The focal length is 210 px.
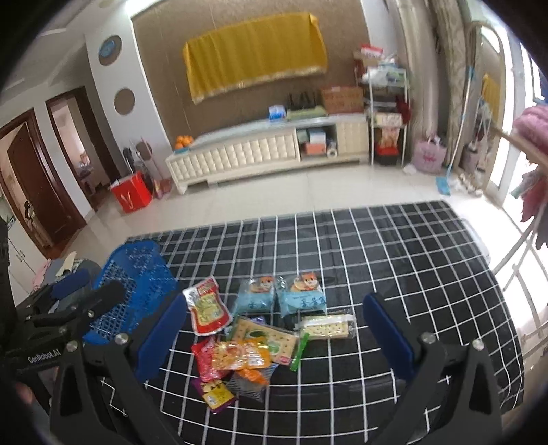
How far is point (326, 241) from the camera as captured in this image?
0.483 m

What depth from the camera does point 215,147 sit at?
5.013 ft

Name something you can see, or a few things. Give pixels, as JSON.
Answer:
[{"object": "empty blue plastic basket", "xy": [134, 288]}]

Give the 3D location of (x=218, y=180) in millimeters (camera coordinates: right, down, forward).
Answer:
(-495, -452, 1744)

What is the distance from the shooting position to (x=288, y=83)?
1441 mm

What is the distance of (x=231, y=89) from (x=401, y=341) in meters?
1.892

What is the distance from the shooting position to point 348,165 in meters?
1.605

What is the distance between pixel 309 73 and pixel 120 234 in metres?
2.226

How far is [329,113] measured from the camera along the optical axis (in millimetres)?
1388

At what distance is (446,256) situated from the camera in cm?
36.3

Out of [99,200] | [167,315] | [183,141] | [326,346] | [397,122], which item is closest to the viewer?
[167,315]

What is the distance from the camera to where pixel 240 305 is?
0.364m

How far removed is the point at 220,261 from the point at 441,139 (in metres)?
1.864

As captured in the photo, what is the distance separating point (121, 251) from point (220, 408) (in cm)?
42.2

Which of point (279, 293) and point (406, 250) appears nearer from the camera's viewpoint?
point (279, 293)

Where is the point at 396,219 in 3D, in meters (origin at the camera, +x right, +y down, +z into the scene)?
(0.318, -0.035, 0.482)

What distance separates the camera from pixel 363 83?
115.3 centimetres
